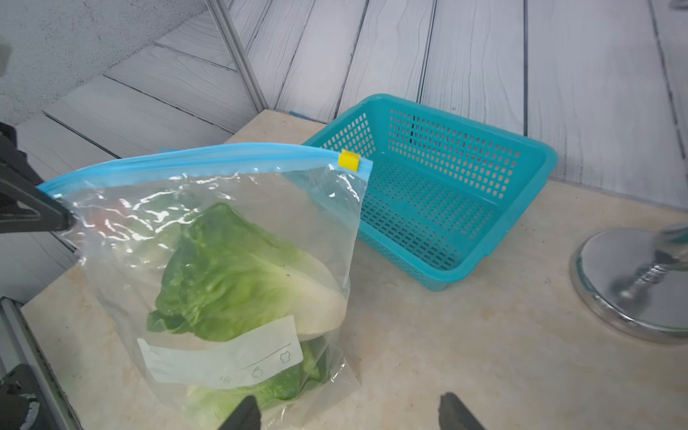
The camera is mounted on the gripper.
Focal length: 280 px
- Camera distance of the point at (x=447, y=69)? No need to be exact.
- 50cm.
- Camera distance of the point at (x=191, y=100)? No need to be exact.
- 73cm.
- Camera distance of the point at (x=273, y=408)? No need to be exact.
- 28cm.
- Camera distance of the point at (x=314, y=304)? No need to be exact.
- 23cm.
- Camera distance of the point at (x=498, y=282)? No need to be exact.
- 36cm.
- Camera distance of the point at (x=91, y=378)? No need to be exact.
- 41cm.
